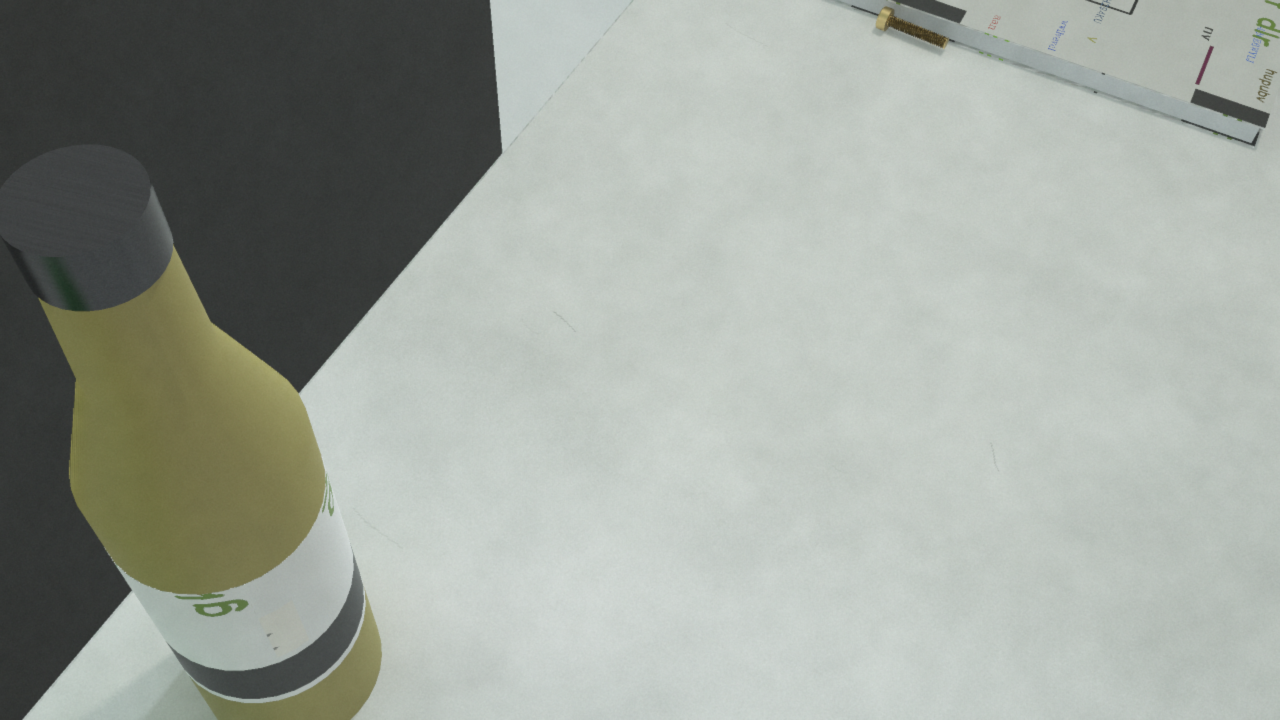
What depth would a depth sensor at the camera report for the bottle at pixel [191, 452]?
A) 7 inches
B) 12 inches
B
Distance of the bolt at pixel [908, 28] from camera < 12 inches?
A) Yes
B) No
B
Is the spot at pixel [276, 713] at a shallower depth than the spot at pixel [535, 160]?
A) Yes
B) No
A
